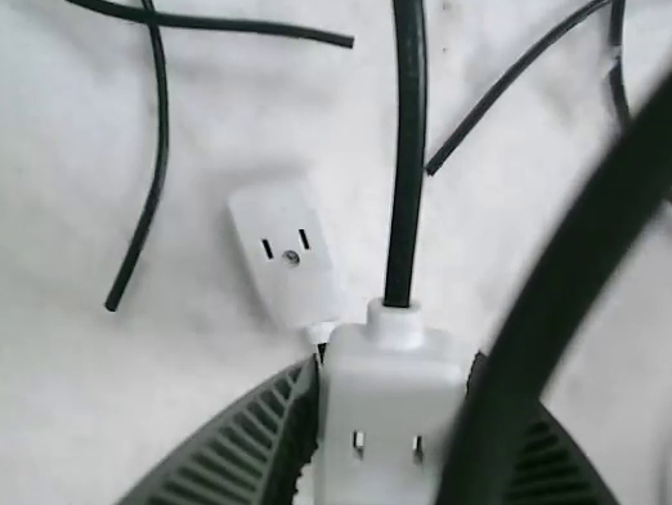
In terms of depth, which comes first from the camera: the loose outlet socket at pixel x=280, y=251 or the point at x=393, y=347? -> point at x=393, y=347
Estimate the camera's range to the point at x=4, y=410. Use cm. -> 23.2
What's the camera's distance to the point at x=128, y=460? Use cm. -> 23.2
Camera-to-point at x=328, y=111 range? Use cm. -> 19.9
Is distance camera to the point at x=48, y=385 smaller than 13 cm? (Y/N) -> N
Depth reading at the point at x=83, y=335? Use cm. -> 22.3
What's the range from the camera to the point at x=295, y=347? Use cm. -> 21.7
